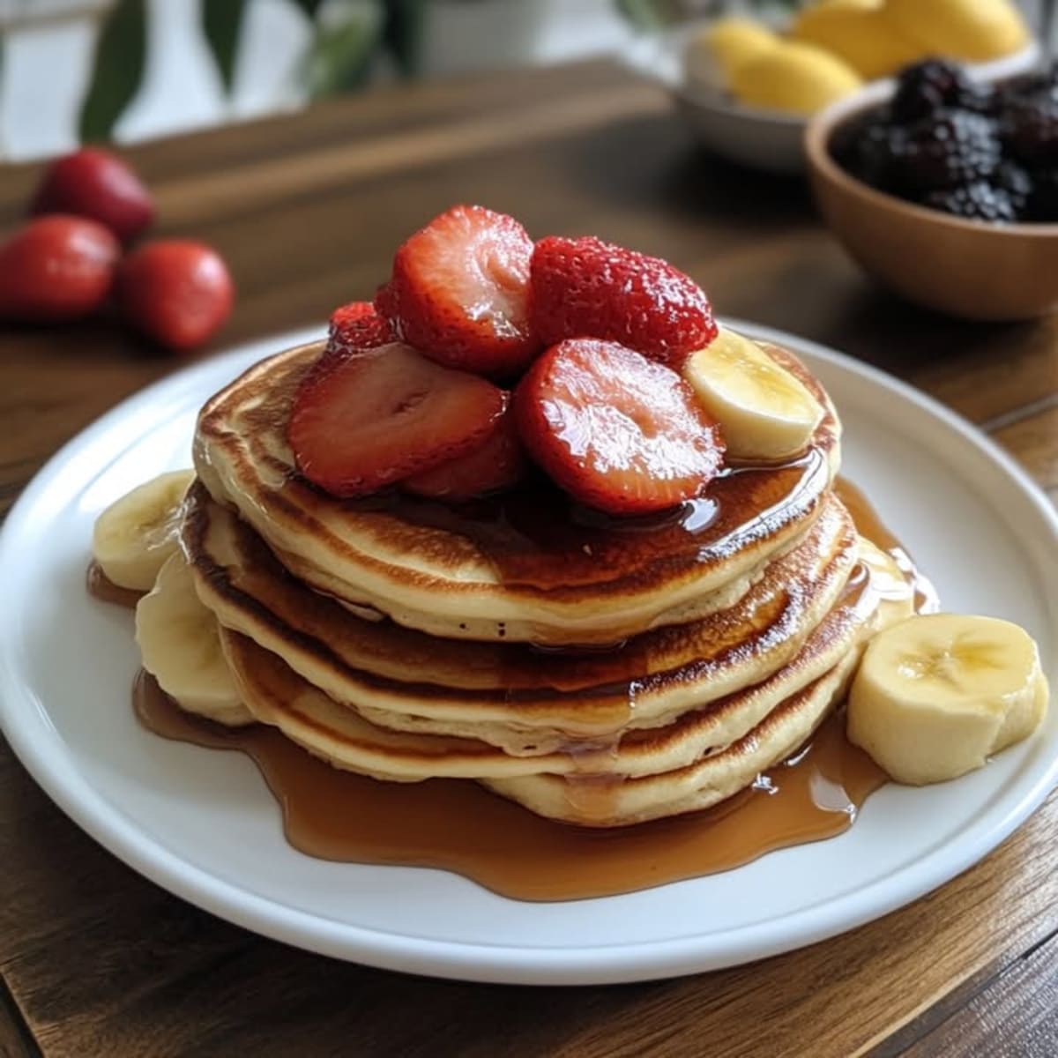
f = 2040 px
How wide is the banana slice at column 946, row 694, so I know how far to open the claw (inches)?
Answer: 1.2 in
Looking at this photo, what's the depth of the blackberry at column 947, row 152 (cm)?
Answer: 53.3 cm
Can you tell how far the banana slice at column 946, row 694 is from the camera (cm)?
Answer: 38.7 cm
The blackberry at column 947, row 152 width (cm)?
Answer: 1.9 cm
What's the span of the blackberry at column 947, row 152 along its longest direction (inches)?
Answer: 1.1 in
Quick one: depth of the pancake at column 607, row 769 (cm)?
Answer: 37.5 cm
